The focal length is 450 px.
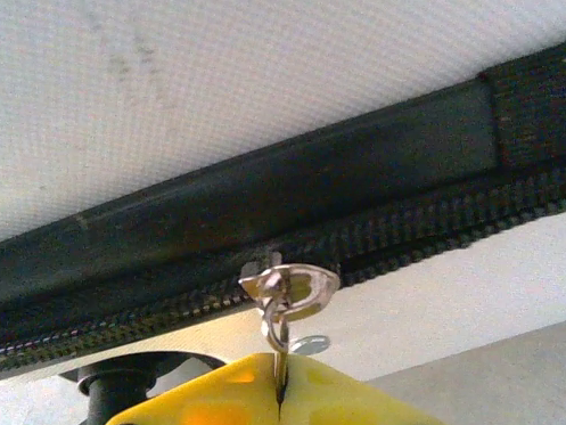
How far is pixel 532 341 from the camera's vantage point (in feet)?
0.543

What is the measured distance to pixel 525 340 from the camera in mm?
166

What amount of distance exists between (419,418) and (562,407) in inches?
4.64

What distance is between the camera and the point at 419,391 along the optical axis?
0.167 meters

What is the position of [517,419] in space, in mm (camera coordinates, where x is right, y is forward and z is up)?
(80, 154, -71)

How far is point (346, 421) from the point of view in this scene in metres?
0.071

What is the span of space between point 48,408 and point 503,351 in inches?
8.02

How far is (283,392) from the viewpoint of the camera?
7.4 centimetres

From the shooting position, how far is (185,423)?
67mm

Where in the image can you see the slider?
(289, 282)

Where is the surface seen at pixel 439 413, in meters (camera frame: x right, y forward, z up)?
(0.056, 0.162, -0.072)

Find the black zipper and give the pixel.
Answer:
[450, 229]

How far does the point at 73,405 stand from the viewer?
0.679 feet

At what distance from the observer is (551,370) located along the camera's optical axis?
159 millimetres
